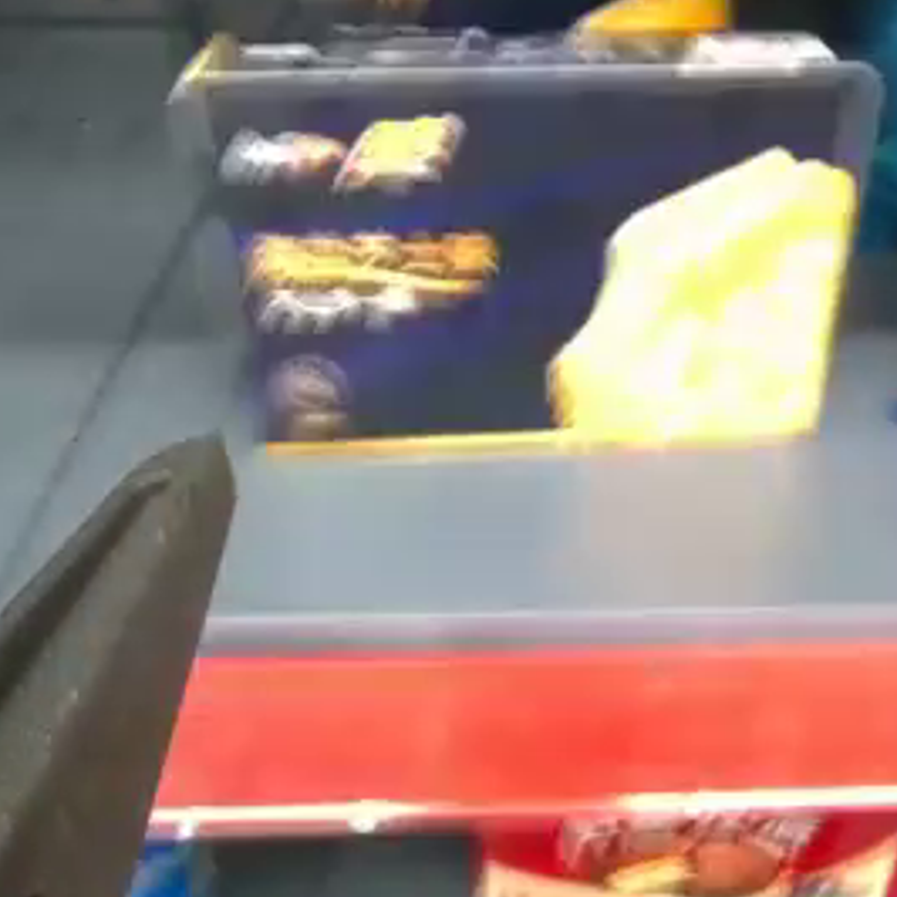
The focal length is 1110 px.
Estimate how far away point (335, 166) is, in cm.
26.4
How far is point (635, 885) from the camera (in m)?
0.649
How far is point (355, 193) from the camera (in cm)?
26.9
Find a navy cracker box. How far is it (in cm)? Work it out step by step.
Pixel: (527, 234)
Edges: (525, 41), (530, 439)
Apparent size = √((530 - 525)² + (439 - 41)²) = 398 px
Actual size ≈ 10.5 cm
Depth = focal length × actual size / apparent size = 1110 × 10.5 / 398 = 29.3 cm
